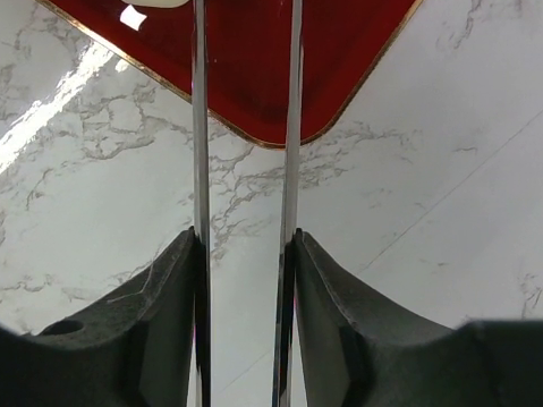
Distance from camera to point (358, 188) minus distance to point (140, 320): what is it? (Unit: centimetres) Leave out the unit.
14.8
Camera distance of point (328, 49)? (Unit: centimetres) Leave out the unit.
20.5
Guess how far point (50, 306) is from the lens. (Unit: centimetres) Leave out the unit.
22.5
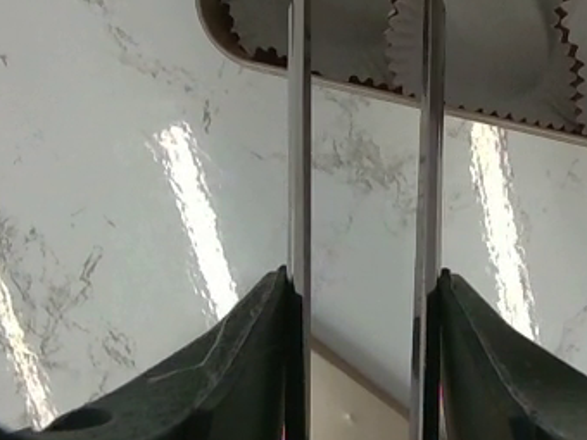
Distance from camera to point (201, 232) minus distance to point (266, 399): what is it? (Unit: centimetres) Leave out the unit.
18.0
Camera distance of point (145, 7)? (Unit: centimetres) Leave out the unit.
26.6
Guess how far point (530, 18) is from the lens. (Unit: centimetres) Leave out the unit.
23.7
